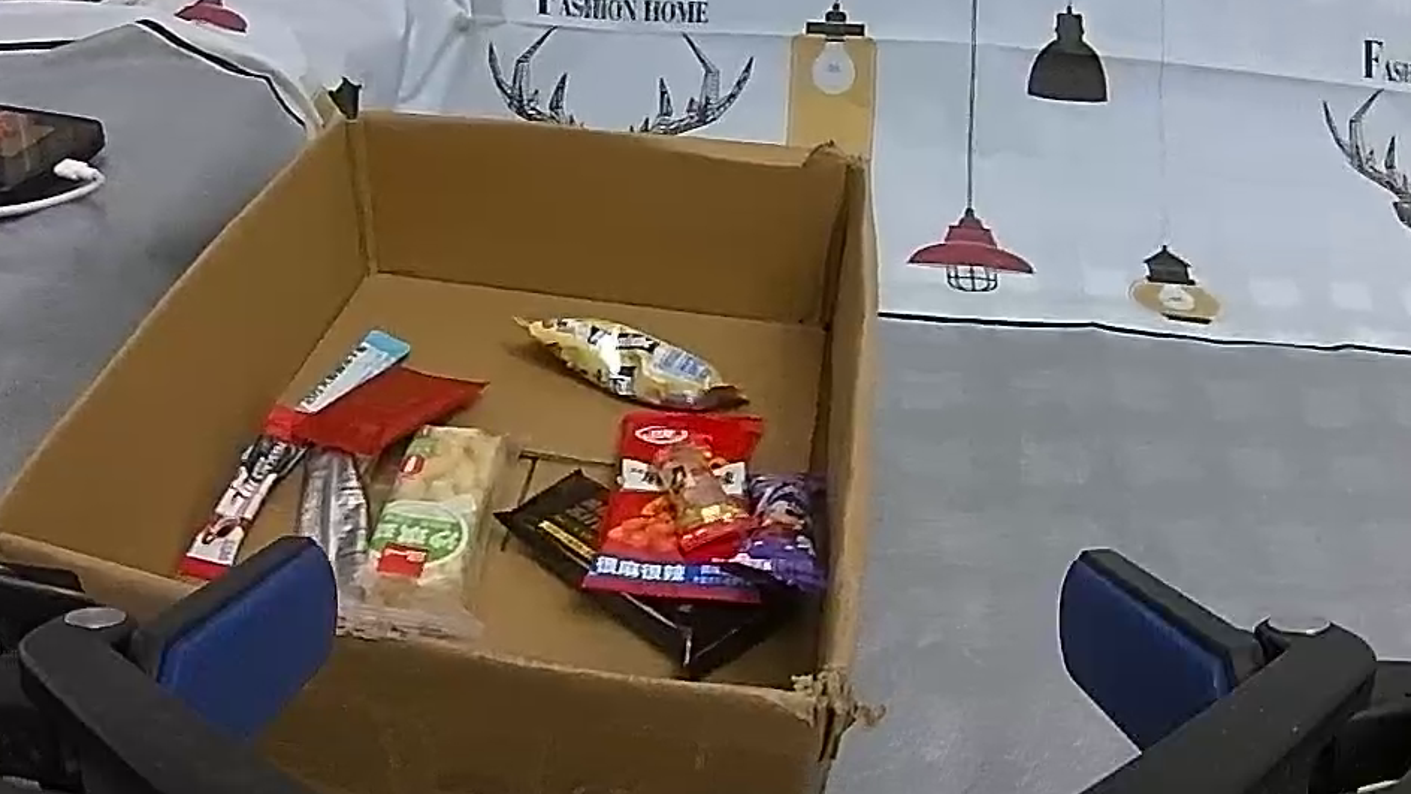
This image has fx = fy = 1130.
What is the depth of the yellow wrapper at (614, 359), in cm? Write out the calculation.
Real size ≈ 11.7 cm
Edges: (521, 325), (740, 405)
Size in the image = √((740 - 521)² + (405 - 325)²) = 233 px
Depth = focal length × real size / size in the image = 1130 × 11.7 / 233 = 56.7 cm
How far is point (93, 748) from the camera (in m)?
0.069
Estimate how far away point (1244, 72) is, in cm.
74.4
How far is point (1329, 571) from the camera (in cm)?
48.4
